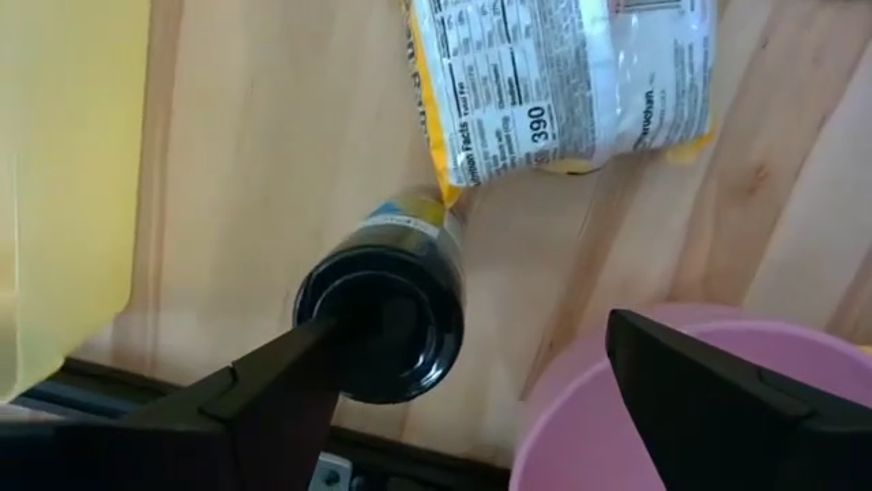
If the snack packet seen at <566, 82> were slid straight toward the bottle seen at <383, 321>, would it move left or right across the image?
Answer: left
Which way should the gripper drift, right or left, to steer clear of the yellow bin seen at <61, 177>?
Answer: right
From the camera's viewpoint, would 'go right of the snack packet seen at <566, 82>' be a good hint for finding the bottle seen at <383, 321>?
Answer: no
